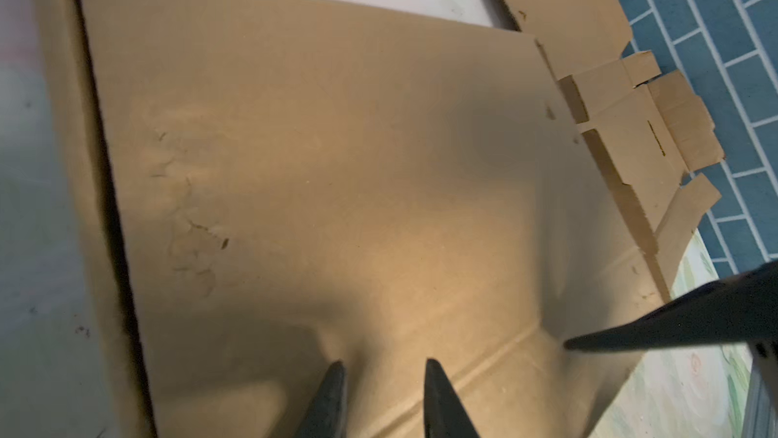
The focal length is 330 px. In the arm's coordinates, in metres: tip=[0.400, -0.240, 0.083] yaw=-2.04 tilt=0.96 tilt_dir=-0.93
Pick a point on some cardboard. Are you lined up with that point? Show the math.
Cardboard: at (337, 163)
Spot straight below the gripper: (356, 370)
Gap right in the picture ~ -0.007 m
Gap up in the picture ~ 0.067 m
Picture right, in the arm's axes = (cos(yaw), sin(yaw)) = (cos(-2.04), sin(-2.04)) = (-0.452, -0.892)
Picture up, in the arm's axes = (-sin(yaw), cos(yaw)) = (0.892, -0.452)
Move = gap right * picture right + gap up * picture up = -0.007 * (-0.452, -0.892) + 0.067 * (0.892, -0.452) = (0.063, -0.024) m
Target = tip + move = (0.400, -0.240) + (0.063, -0.024) = (0.463, -0.264) m
Length of the move = sqrt(0.063**2 + (-0.024)**2) = 0.067 m
Lined up (within 0.02 m)? 0.067 >= 0.02, so no
